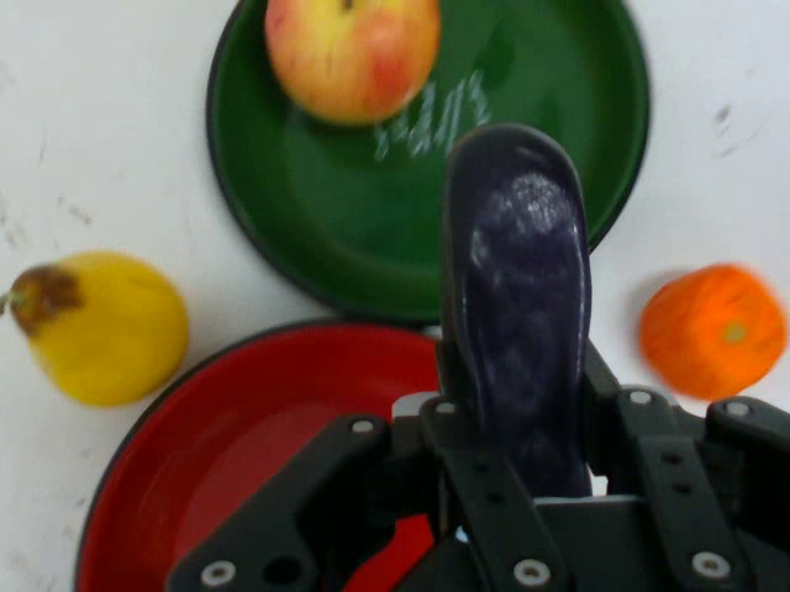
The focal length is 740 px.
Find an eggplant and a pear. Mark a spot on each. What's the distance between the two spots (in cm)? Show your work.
Eggplant: at (520, 297), depth ~ 17.0 cm
Pear: at (98, 328), depth ~ 32.8 cm
Offset in the image plane ~ 15.9 cm
Depth offset = 32.8 - 17.0 = 15.8 cm
Straight-line distance = sqrt(offset in the image plane**2 + depth offset**2) = sqrt(15.9**2 + 15.8**2) = 22.4 cm
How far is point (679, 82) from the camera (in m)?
0.394
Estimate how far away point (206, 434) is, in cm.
37.5
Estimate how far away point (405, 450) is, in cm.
14.6
